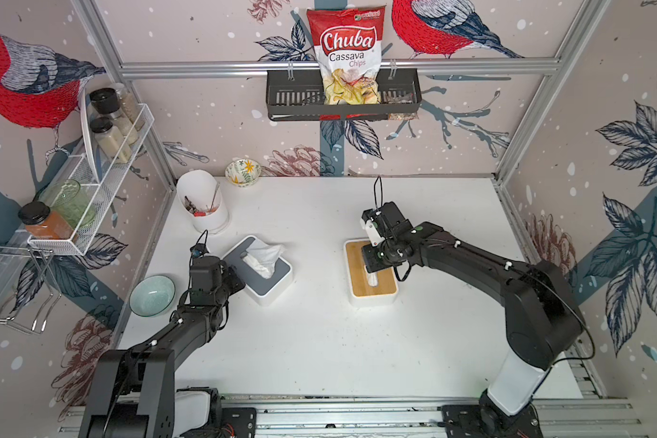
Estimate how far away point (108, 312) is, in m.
0.915
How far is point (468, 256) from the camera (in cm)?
58.3
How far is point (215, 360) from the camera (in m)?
0.837
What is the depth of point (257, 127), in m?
1.121
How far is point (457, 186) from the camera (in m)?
1.209
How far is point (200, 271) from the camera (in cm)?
69.2
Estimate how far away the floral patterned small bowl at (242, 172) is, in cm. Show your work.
Edges: (225, 172), (260, 172)
Physical size ≈ 12.1 cm
Apparent size = 260 − 225 = 35 px
Focal length ≈ 350 px
Depth = focal length × physical size / apparent size = 350 × 12.1 / 35 = 121.0 cm
